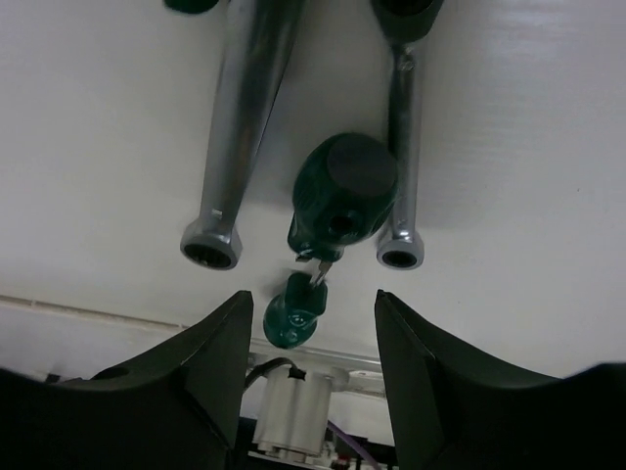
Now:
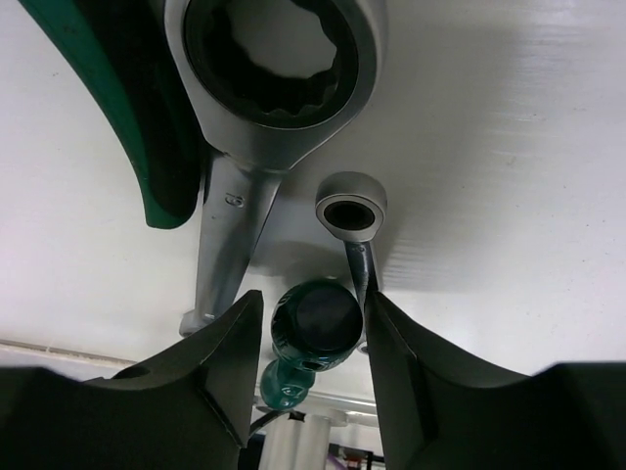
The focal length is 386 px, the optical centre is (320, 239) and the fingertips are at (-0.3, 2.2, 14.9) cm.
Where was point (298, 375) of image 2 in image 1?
[309, 300]
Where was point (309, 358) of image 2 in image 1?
[340, 211]
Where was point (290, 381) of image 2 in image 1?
[299, 306]
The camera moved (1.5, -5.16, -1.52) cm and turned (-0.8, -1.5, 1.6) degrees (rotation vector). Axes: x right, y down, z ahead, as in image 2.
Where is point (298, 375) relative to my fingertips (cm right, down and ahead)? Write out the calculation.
Same point in image 1: (309, 300)
Lens distortion: small
With the camera's turn undone = (309, 300) rotated by (0.8, 1.5, -1.6) degrees = (321, 295)
Shift in y = 295 - 375 = -80 px
Pixels from centre = 295 - 239 = 56 px
Depth = (focal length * move down - pixels from centre * move ahead) / shift = (386 * (-5.16) - 56 * (-1.52)) / (-80) = (-1991.76 - (-85.12)) / (-80) = -1906.64 / (-80) = 23.8 cm
Right of the camera = (x - centre x) * depth / focal length = (298 - 320) * 23.8 / 386 = -1.4 cm
Down from the camera = (y - centre y) * depth / focal length = (375 - 239) * 23.8 / 386 = 8.4 cm
From the fingertips = (right, down, depth) - fingertips = (-1.4, 8.4, 23.8) - (-0.3, 2.2, 14.9) = (-1.1, 6.2, 8.9) cm
Would the fingertips close on that exact spot? no
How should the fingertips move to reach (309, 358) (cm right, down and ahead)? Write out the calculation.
Same point in image 1: (340, 211)
Lens distortion: small
With the camera's turn undone = (340, 211) rotated by (0.8, 1.5, -1.6) degrees = (349, 205)
Shift in y = 205 - 358 = -153 px
Pixels from centre = 205 - 239 = -34 px
Depth = (focal length * move down - pixels from centre * move ahead) / shift = (386 * (-5.16) - (-34) * (-1.52)) / (-153) = (-1991.76 - 51.68) / (-153) = -2043.44 / (-153) = 13.4 cm
Right of the camera = (x - centre x) * depth / focal length = (309 - 320) * 13.4 / 386 = -0.4 cm
Down from the camera = (y - centre y) * depth / focal length = (358 - 239) * 13.4 / 386 = 4.1 cm
From the fingertips = (right, down, depth) - fingertips = (-0.4, 4.1, 13.4) - (-0.3, 2.2, 14.9) = (-0.1, 1.9, -1.5) cm
Would the fingertips close on that exact spot? maybe
